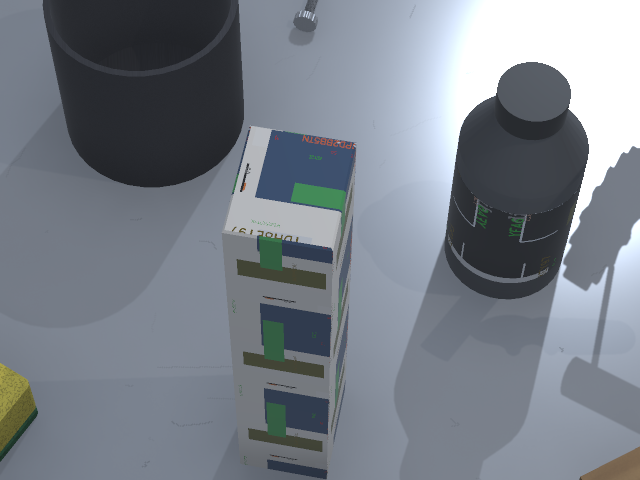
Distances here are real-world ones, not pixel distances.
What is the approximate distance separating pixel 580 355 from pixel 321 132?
0.168m

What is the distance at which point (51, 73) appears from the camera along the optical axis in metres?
0.830

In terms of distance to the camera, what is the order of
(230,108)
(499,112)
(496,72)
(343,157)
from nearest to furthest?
(343,157)
(499,112)
(230,108)
(496,72)

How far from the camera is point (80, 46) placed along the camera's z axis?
80.5 centimetres

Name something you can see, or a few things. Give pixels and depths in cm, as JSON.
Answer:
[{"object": "box", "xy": [289, 296], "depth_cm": 58.7}]

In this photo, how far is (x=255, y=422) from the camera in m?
0.682

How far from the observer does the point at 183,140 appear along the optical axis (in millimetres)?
769

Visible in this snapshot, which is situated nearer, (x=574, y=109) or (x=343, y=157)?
(x=343, y=157)

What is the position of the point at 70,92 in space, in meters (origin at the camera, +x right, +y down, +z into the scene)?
(-0.113, -0.067, 0.756)

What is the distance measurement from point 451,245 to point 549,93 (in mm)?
110

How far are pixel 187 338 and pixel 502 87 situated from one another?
0.187 metres

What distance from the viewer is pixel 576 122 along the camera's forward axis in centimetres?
70.2

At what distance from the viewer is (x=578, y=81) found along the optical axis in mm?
830

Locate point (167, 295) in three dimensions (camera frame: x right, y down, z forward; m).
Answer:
(-0.070, 0.025, 0.765)

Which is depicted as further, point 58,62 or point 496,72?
point 496,72

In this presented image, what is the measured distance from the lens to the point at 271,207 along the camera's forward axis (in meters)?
0.563

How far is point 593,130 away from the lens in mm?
815

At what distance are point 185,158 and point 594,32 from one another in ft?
0.730
